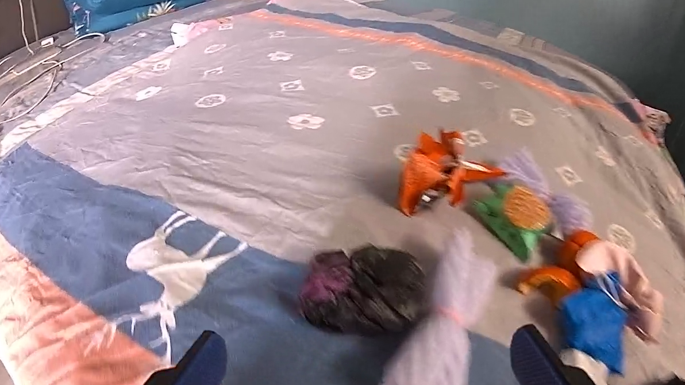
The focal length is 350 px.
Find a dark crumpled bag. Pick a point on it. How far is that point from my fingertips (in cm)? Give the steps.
Where the fingertips would meet: at (366, 325), depth ≈ 13.1 cm
Dark crumpled bag: at (361, 288), depth ≈ 21.7 cm
Forward = object depth - fingertip depth = 21.7 - 13.1 = 8.6 cm
Right of the fingertips ≈ -0.3 cm
Down from the fingertips ≈ -0.1 cm
Total distance = √(forward² + right² + down²) = √(8.6² + (-0.3)² + (-0.1)²) = 8.6 cm
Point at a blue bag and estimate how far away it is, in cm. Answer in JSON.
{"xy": [593, 317], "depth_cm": 24.0}
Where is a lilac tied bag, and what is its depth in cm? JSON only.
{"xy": [442, 338], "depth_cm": 20.9}
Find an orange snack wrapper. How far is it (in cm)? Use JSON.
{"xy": [436, 176], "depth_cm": 33.0}
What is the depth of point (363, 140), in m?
0.43
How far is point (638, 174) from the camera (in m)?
0.46
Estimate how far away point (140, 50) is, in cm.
67.5
